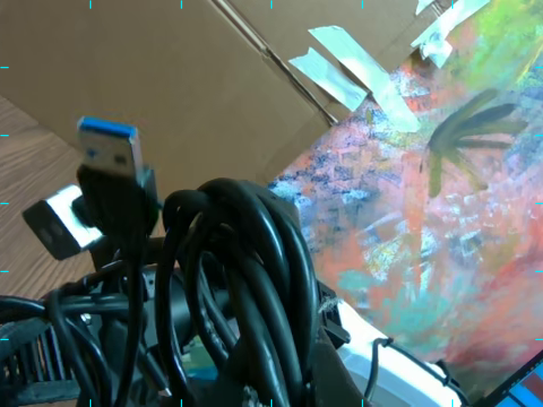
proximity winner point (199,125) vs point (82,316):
point (82,316)
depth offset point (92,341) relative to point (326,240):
-0.805 m
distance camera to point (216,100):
0.787 m
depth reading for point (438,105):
0.830 m
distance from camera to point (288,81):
0.777 m
